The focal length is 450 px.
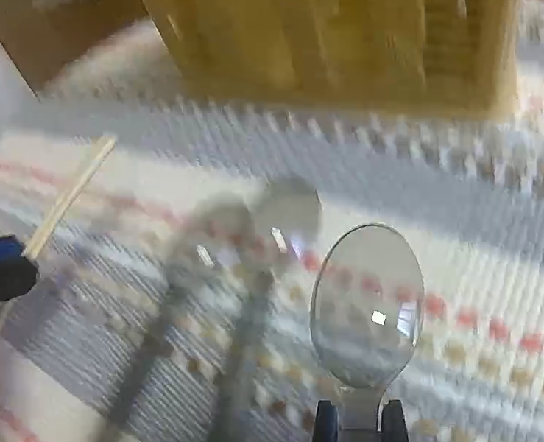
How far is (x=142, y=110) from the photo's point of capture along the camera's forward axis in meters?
0.275

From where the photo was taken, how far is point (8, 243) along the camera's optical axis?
172 mm

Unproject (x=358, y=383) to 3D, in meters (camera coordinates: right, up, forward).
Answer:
(0.027, -0.051, 0.134)

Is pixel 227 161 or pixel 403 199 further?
pixel 227 161

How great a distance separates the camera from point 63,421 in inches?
6.79

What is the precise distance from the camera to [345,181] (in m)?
0.199

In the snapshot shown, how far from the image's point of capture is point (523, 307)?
0.478 feet

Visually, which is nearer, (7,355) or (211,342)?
(211,342)

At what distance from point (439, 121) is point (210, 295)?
0.434 ft

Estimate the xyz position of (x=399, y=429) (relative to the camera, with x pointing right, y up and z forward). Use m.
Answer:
(0.029, -0.049, 0.096)

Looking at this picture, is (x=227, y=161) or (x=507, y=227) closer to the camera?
(x=507, y=227)

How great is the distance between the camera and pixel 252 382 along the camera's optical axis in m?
0.159

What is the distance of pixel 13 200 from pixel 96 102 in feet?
0.288

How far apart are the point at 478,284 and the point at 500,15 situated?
10.9cm

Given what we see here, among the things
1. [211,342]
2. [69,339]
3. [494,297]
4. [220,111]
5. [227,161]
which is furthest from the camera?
[220,111]

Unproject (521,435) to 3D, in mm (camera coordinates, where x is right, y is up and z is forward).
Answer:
(82, -70, 122)

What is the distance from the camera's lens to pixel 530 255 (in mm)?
156

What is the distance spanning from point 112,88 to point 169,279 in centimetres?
17.9

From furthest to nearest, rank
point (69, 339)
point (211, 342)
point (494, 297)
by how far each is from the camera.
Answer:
point (69, 339) → point (211, 342) → point (494, 297)

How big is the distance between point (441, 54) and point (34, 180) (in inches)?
9.91

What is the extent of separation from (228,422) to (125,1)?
45.4cm

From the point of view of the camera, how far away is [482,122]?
198 mm

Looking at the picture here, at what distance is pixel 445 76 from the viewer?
186mm
